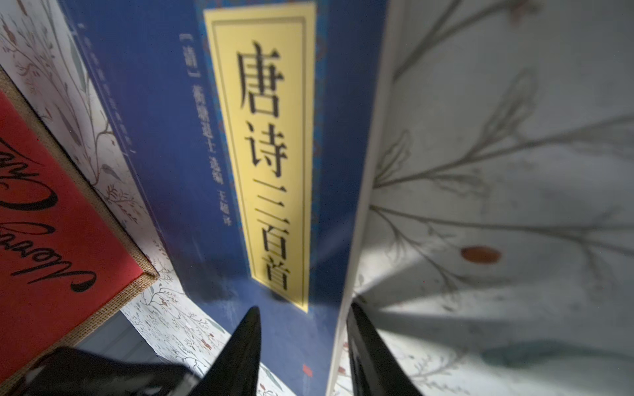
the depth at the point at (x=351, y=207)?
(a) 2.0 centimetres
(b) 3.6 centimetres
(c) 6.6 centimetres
(c)
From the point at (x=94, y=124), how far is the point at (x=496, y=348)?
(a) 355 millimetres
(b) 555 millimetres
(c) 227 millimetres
(c)
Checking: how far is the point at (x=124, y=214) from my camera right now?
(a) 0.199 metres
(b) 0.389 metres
(a)
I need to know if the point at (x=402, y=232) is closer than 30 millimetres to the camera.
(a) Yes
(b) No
(b)
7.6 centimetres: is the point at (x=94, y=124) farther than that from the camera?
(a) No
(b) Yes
(b)
